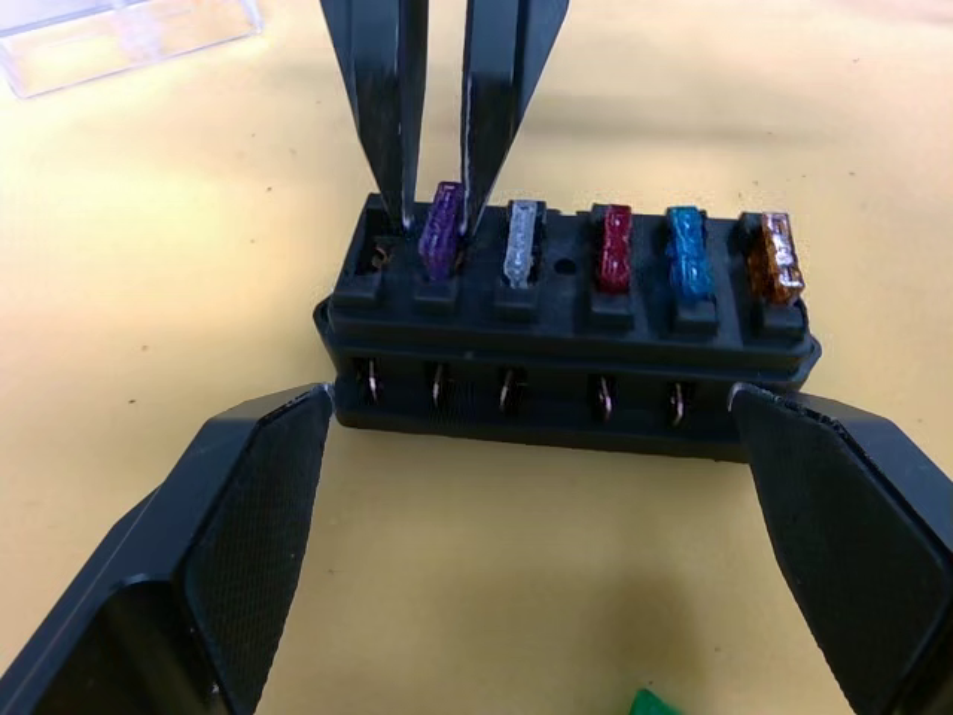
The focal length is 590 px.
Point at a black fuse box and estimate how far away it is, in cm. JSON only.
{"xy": [560, 364], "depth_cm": 11.1}
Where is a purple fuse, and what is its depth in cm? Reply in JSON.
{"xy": [438, 239], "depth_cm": 11.2}
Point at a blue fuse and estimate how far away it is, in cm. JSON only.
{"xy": [690, 276], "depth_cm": 10.7}
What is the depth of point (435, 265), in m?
0.11
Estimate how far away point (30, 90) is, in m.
0.21
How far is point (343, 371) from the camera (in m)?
0.12
